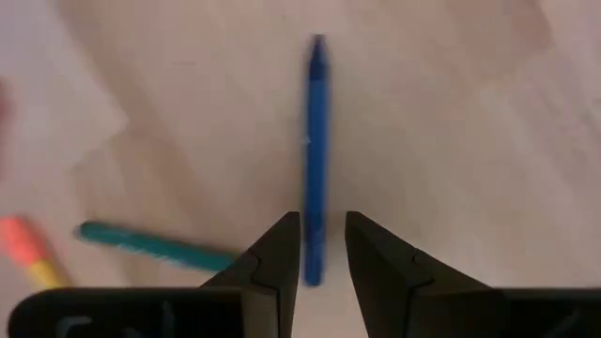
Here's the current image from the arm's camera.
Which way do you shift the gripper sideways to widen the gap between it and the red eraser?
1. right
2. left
1.
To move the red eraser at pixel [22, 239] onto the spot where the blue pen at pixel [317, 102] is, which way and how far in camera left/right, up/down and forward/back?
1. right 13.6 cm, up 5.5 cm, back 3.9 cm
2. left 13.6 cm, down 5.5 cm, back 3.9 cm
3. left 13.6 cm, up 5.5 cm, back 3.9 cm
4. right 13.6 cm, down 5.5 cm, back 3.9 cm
1.
